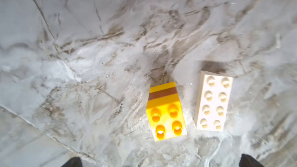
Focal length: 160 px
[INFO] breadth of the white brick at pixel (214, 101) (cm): 3.5
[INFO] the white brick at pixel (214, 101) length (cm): 6.5
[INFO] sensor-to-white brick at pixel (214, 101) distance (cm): 18.2
